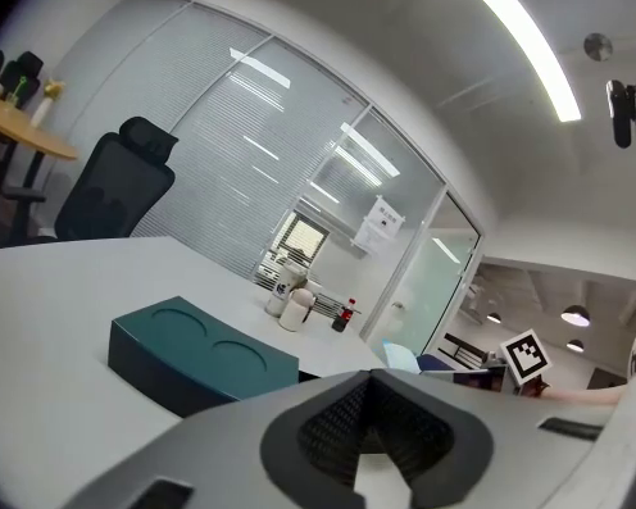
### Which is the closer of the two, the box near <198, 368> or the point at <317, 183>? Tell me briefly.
It's the box near <198, 368>.

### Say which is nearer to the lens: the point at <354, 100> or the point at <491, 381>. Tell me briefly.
It's the point at <491, 381>.

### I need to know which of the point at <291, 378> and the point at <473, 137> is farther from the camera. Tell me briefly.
That's the point at <473, 137>.

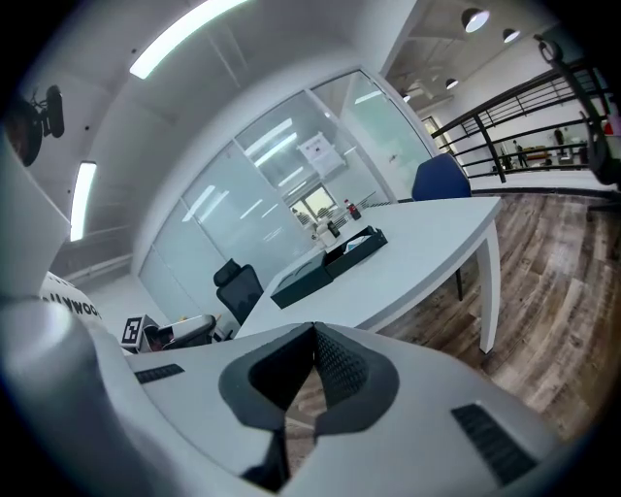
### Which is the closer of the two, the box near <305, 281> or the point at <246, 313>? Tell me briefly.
It's the box near <305, 281>.

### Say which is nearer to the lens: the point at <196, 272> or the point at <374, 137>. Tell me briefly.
It's the point at <374, 137>.

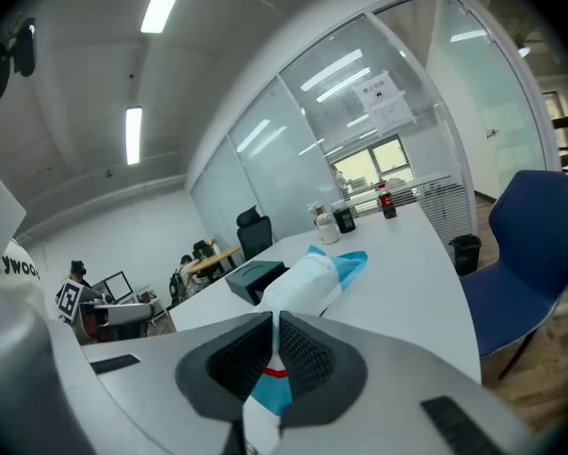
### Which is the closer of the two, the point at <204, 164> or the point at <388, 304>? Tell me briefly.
It's the point at <388, 304>.

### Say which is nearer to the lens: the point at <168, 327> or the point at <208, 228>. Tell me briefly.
It's the point at <168, 327>.

